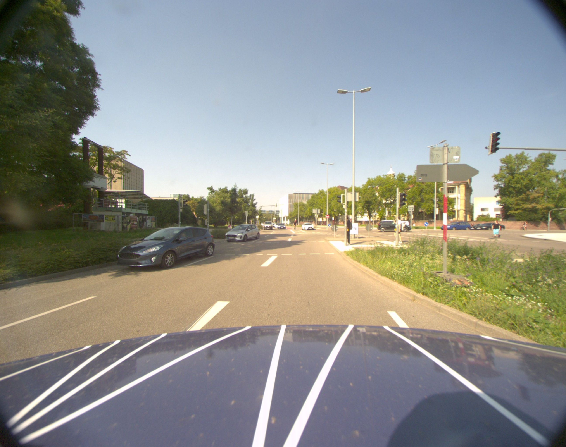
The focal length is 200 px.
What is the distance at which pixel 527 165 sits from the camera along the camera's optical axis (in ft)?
194

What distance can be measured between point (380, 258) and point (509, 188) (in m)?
87.9

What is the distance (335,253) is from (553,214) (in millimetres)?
82900

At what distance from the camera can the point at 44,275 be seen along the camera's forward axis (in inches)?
232

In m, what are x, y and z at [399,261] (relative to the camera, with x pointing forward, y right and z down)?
(6.55, 3.81, 1.17)

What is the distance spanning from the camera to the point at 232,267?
770 cm

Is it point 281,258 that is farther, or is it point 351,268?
point 281,258

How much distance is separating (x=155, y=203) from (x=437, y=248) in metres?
45.8

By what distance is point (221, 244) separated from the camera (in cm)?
1596

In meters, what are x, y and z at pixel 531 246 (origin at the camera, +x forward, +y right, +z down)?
(11.60, 14.42, 1.19)

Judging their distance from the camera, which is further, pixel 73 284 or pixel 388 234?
pixel 388 234

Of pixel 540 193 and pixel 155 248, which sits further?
pixel 540 193

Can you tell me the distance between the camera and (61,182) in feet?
39.3

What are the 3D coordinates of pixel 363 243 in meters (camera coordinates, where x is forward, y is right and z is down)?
(13.90, 5.57, 1.28)

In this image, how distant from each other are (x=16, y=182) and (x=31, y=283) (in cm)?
280

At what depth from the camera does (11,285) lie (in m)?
5.44

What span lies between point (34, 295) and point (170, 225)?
30913mm

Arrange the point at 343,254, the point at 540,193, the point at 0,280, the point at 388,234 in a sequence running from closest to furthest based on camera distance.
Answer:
the point at 0,280 → the point at 343,254 → the point at 388,234 → the point at 540,193

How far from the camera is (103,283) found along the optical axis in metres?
5.86

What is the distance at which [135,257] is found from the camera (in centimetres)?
640

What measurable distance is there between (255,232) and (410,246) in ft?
42.0

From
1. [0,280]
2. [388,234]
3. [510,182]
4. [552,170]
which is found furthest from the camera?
[552,170]

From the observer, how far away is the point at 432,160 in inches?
156
